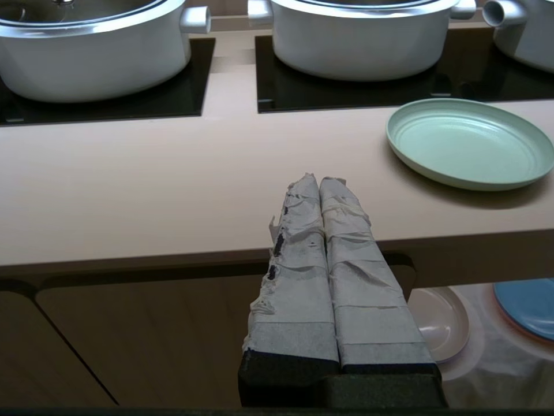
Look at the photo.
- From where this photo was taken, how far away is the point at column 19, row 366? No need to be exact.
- around 462 millimetres
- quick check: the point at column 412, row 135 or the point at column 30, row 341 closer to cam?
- the point at column 30, row 341
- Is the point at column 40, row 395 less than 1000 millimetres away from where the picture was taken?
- yes
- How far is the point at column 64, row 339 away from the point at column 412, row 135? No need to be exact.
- around 501 millimetres
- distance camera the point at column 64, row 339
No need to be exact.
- around 437 millimetres
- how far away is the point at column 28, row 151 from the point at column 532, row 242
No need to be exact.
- around 620 millimetres
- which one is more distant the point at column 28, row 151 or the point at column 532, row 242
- the point at column 28, row 151
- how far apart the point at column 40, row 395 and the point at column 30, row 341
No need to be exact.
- around 143 millimetres
